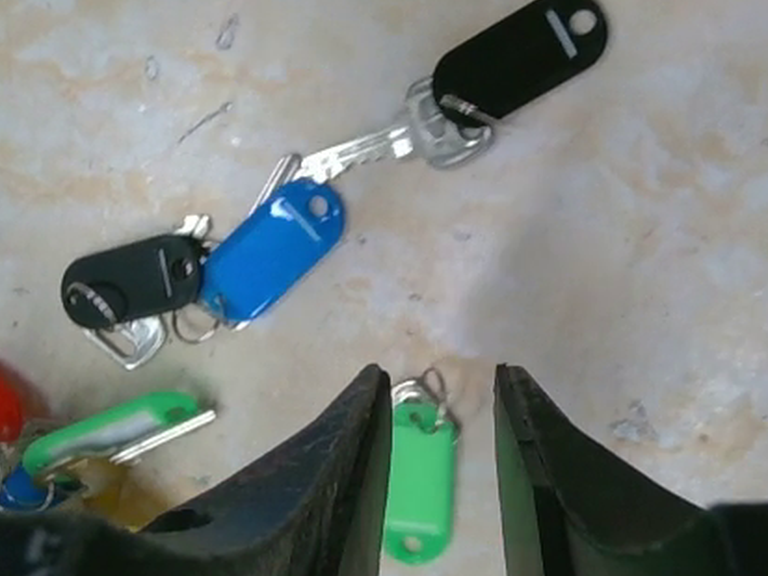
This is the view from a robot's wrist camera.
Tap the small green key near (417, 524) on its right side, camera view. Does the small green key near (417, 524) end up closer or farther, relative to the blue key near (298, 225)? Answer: closer
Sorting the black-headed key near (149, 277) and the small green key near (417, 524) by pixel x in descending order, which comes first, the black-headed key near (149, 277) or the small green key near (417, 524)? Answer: the small green key
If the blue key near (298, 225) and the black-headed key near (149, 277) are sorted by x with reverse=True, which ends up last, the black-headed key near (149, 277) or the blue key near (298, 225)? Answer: the black-headed key
